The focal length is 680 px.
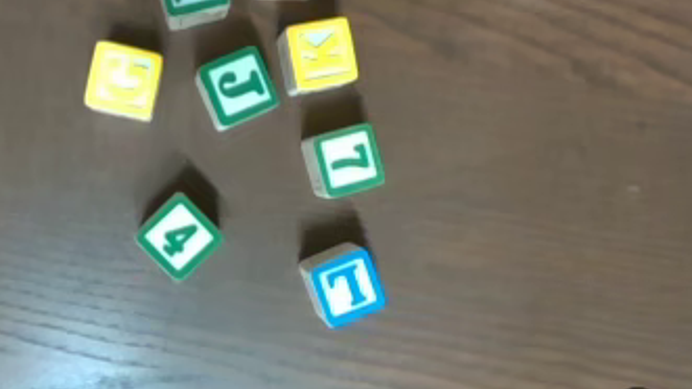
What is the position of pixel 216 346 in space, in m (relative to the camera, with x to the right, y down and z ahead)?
(-0.067, 0.077, 0.342)

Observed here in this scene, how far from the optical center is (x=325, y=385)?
357mm

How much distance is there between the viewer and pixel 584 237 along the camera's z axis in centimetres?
39.1

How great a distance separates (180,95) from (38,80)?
6.9 cm

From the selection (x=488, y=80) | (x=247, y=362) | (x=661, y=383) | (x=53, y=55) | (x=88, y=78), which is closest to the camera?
(x=88, y=78)

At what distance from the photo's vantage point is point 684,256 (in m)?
0.408

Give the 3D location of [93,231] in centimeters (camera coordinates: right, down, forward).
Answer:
(-12.5, 1.8, 32.5)

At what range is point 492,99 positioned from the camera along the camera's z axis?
1.229ft

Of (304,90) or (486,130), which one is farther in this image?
(486,130)

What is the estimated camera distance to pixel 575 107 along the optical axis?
38.7cm

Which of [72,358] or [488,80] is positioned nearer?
[72,358]

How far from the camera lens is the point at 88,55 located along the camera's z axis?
0.321 metres

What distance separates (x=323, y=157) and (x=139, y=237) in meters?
0.093

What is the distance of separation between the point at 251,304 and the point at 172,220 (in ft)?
0.222

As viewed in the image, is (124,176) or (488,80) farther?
(488,80)

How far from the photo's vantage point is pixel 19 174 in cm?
31.5

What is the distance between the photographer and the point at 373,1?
0.356 metres

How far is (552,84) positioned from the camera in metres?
0.383

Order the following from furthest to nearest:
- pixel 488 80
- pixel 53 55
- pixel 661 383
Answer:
pixel 661 383 > pixel 488 80 > pixel 53 55

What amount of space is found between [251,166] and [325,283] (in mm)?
71

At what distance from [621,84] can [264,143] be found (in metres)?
0.203

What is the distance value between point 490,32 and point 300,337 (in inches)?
7.51

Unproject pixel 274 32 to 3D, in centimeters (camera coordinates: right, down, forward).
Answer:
(-3.7, -8.2, 34.3)
